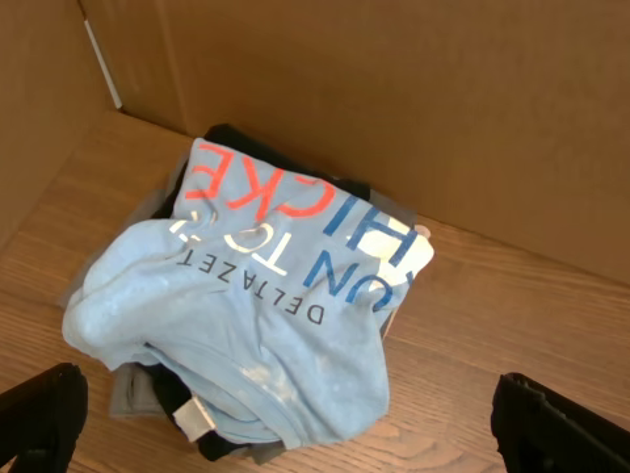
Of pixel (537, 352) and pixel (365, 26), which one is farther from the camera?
Pixel (537, 352)
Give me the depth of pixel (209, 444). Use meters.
0.327 m
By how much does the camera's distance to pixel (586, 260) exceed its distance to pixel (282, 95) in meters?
0.086 m
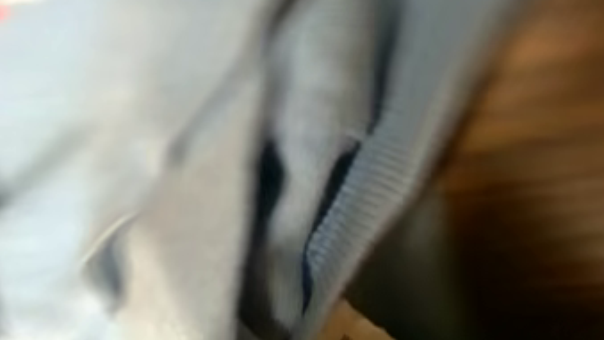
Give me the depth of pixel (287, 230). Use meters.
0.151 m
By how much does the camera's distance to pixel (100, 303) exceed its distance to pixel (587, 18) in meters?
0.072 m
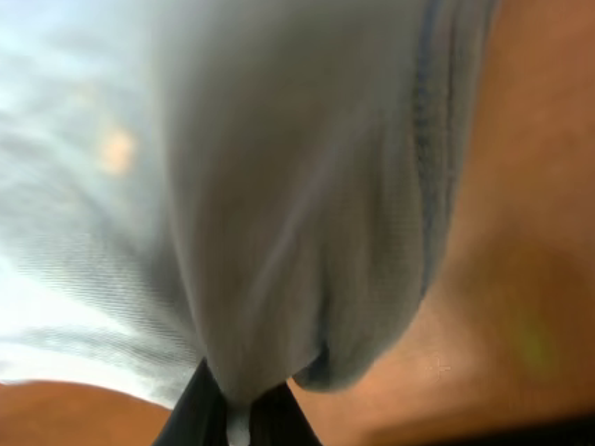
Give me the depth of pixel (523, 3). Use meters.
0.138 m
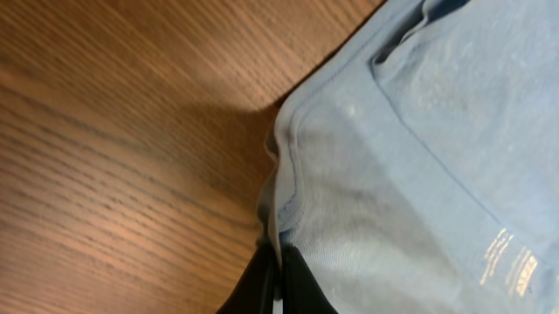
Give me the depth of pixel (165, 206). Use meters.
0.178 m
